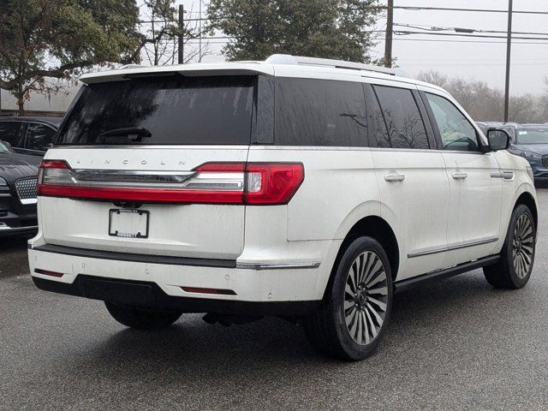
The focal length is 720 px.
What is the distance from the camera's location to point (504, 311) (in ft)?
19.8

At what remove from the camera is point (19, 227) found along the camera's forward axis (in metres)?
8.69

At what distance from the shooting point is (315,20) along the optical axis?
34.7 meters

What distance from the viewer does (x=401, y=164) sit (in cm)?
494

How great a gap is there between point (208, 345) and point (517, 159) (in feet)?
11.7

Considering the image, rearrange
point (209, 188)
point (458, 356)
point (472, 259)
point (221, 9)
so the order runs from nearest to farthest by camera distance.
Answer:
point (209, 188) < point (458, 356) < point (472, 259) < point (221, 9)

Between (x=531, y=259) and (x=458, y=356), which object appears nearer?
(x=458, y=356)

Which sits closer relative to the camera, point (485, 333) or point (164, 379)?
point (164, 379)

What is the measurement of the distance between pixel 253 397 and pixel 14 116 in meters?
9.63

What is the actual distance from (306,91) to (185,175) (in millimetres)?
944

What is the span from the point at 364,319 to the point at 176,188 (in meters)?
1.53

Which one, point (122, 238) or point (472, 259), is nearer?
point (122, 238)

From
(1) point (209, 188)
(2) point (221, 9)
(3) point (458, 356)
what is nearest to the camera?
(1) point (209, 188)

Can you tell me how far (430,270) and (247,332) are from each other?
1.44m

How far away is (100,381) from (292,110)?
1934 millimetres

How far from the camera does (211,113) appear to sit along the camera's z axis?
4.10 metres

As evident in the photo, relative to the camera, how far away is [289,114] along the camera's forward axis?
415 cm

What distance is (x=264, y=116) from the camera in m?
4.00

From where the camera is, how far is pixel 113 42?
62.2 ft

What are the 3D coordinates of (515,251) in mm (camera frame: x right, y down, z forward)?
(2270, 430, 6805)

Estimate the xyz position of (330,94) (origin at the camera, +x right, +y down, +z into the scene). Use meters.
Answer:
(0.35, -0.69, 4.54)

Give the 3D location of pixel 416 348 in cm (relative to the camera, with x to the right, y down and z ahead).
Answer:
(97, 97, 494)

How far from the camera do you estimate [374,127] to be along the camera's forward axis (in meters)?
4.85
